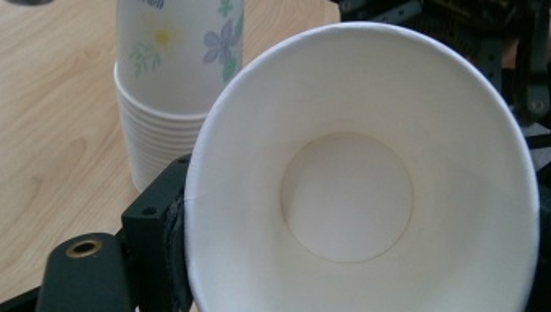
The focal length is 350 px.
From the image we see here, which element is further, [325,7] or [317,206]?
[325,7]

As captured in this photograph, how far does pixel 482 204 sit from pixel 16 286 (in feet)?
0.804

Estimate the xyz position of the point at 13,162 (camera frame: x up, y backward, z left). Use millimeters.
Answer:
(-5, -258, 185)

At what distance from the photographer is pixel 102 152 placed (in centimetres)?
27.7

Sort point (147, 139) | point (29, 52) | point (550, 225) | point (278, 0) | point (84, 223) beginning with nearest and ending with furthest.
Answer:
1. point (550, 225)
2. point (147, 139)
3. point (84, 223)
4. point (29, 52)
5. point (278, 0)

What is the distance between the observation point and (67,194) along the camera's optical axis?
25.0 cm

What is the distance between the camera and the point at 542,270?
64 mm

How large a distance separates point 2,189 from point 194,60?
0.576 ft

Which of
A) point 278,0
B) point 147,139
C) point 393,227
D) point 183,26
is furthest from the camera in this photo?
point 278,0

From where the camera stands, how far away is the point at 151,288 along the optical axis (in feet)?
0.224

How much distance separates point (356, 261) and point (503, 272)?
0.040 m

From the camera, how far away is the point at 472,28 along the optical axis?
0.614 ft

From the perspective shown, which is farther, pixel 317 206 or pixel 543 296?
pixel 317 206

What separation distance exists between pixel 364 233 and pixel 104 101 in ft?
0.926

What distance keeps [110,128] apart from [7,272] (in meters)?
0.124

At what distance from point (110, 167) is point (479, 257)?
0.261m

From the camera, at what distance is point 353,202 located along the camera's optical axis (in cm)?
10.1

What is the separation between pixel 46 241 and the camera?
0.745ft

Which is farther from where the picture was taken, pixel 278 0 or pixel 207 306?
pixel 278 0

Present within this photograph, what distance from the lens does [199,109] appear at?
0.617 ft

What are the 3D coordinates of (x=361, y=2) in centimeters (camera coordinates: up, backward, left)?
(9.4, -21.4, -5.3)

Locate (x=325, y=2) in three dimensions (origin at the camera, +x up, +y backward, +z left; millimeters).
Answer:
(228, -521, -75)

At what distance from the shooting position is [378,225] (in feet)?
0.324
